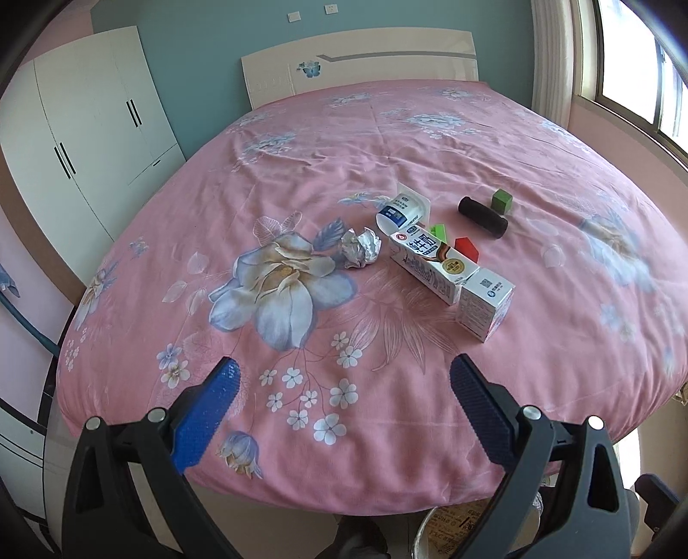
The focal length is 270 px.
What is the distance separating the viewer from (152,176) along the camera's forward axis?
1.627m

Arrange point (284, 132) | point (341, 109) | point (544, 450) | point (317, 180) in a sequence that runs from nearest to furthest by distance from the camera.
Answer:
point (544, 450) → point (317, 180) → point (284, 132) → point (341, 109)

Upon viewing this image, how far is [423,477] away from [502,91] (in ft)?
8.155

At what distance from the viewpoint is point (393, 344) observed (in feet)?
0.888

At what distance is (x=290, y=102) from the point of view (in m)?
1.447

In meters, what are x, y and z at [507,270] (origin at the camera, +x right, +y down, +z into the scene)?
(0.222, -0.021, 0.315)

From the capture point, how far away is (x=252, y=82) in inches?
59.07

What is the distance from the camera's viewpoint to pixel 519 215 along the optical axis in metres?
0.382

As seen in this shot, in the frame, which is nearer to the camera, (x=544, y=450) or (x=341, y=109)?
(x=544, y=450)

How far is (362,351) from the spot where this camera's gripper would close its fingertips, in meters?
0.147

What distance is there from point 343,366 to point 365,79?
2.055 metres

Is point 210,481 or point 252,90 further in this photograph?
point 252,90

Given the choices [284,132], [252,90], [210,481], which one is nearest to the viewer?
[210,481]

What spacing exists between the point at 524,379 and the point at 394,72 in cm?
209.9

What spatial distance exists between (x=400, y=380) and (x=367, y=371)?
0.035 metres

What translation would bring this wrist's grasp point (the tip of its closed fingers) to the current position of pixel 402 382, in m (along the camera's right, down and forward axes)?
(0.055, 0.061, 0.113)

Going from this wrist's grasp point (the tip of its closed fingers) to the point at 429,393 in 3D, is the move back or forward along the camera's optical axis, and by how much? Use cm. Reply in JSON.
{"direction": "forward", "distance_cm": 10.1}

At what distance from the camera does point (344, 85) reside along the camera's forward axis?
1.559 metres

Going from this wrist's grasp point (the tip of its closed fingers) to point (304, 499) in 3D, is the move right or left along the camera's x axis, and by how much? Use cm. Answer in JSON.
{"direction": "left", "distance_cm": 4.4}

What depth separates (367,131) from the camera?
750mm

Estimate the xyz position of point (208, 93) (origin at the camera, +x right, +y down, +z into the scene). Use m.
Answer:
(-1.192, -1.645, 1.577)

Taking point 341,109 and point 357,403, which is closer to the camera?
point 357,403

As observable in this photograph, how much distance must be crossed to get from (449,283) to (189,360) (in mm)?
340

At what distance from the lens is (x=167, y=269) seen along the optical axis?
1.448 feet

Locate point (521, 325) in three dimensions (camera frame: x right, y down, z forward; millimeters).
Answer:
(204, 47, 257)

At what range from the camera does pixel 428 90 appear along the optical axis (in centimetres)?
121.6

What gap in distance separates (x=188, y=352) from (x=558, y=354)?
1.523 ft
